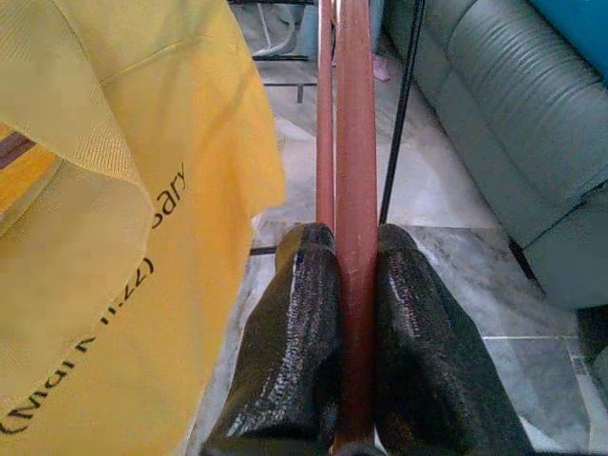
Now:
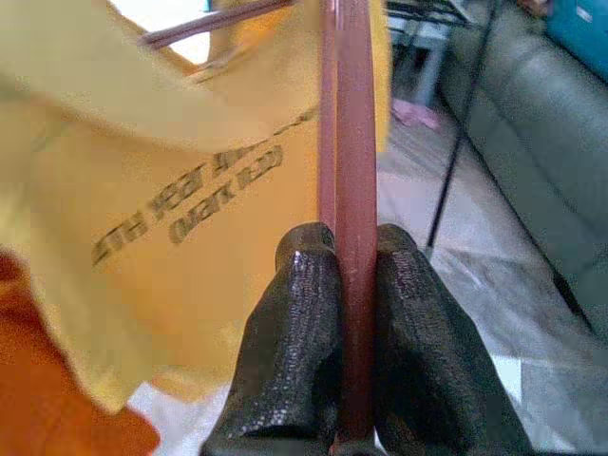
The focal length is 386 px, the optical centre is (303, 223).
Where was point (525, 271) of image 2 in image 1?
[481, 239]
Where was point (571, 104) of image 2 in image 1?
[522, 59]
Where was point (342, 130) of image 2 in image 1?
moved
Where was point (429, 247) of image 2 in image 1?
hidden
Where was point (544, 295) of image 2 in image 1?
[500, 264]
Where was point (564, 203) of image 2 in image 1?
[517, 171]
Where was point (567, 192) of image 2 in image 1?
[520, 159]
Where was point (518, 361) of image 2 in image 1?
hidden
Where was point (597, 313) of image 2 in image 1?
[549, 282]
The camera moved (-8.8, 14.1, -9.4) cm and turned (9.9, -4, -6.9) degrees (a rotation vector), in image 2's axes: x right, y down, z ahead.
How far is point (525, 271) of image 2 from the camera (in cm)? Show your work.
In image 1: (481, 239)
Lens distortion: small
Corrected for the turn = (481, 239) rotated by (-9.9, 4, 6.9) degrees = (513, 333)
Parallax in y = 333 - 271 = 62 px
Pixels from centre = 333 - 223 = 110 px
Depth = (focal length × move down - pixels from centre × move ahead) / parallax = (386 × 14.1 - 110 × (-9.4)) / 62 = (5442.6 - (-1034)) / 62 = 6476.6 / 62 = 104.5 cm
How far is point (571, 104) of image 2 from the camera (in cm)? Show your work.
In image 1: (522, 59)
Lens distortion: small
Corrected for the turn = (522, 59) rotated by (-9.9, 4, 6.9) degrees = (561, 156)
Parallax in y = 156 - 104 = 52 px
Pixels from centre = 156 - 223 = -67 px
Depth = (focal length × move down - pixels from centre × move ahead) / parallax = (386 × 14.1 - (-67) × (-9.4)) / 52 = (5442.6 - 629.8) / 52 = 4812.8 / 52 = 92.6 cm
